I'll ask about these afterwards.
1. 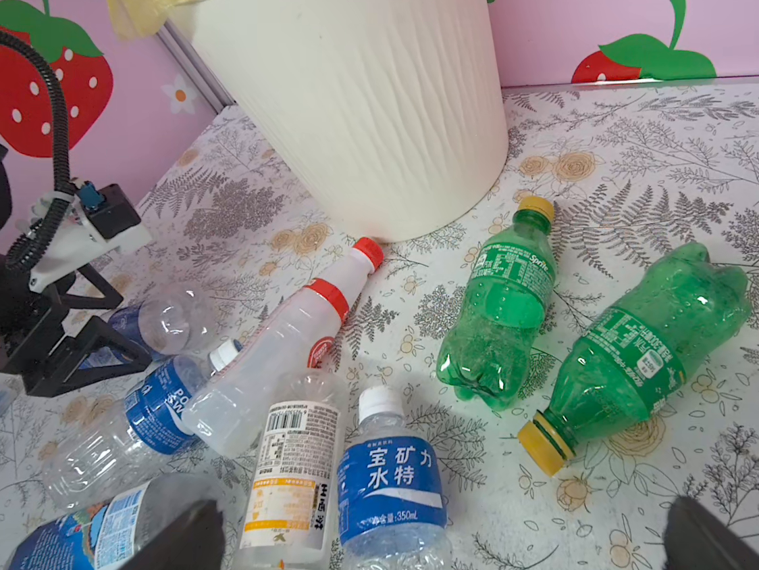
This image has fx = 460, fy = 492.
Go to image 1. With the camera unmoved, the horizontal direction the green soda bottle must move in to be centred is left.
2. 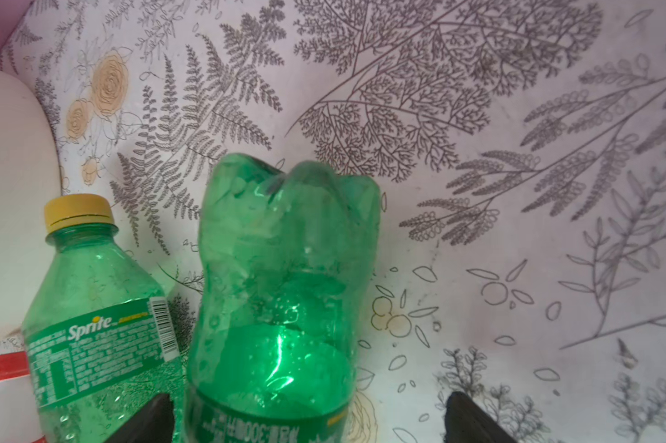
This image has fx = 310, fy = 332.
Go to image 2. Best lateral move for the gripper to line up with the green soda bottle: left.
